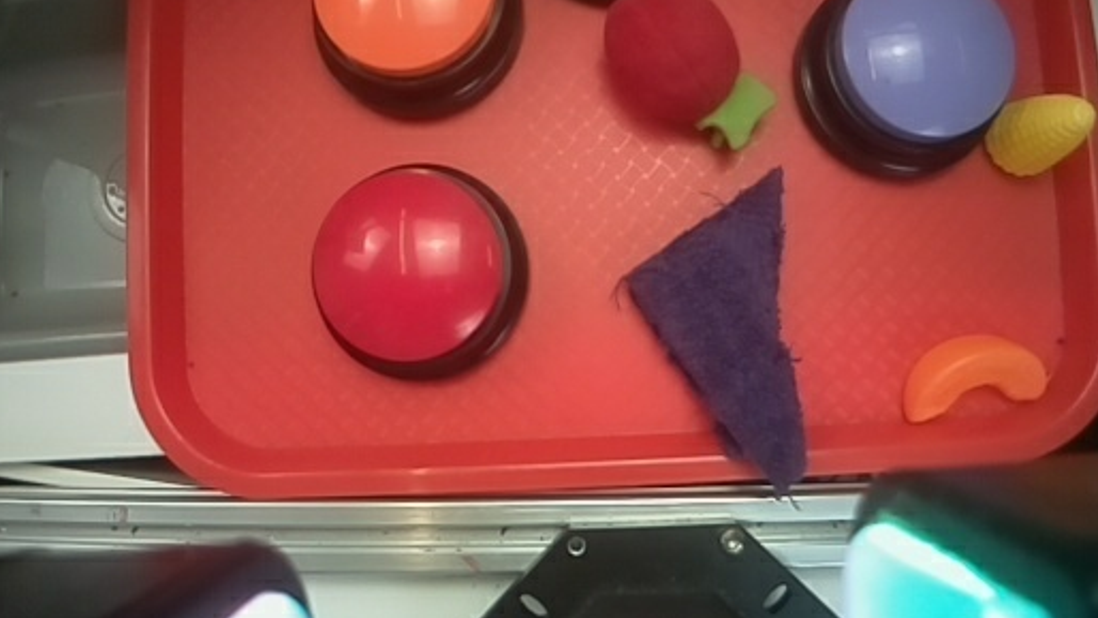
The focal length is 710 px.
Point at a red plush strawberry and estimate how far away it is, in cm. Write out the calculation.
Location: (671, 50)
Endpoints: (637, 110), (729, 30)
Span in pixels = sqrt((729 - 637)^2 + (110 - 30)^2) = 122 px
True span ≈ 4.5 cm
Depth = focal length * true span / span in pixels = 710 * 4.5 / 122 = 26.2 cm
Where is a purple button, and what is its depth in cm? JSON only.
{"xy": [919, 60], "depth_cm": 26.2}
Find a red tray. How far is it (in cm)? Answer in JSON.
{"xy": [199, 420], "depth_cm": 28.6}
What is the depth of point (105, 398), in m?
0.29
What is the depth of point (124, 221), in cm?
29.2
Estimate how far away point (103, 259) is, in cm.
29.1
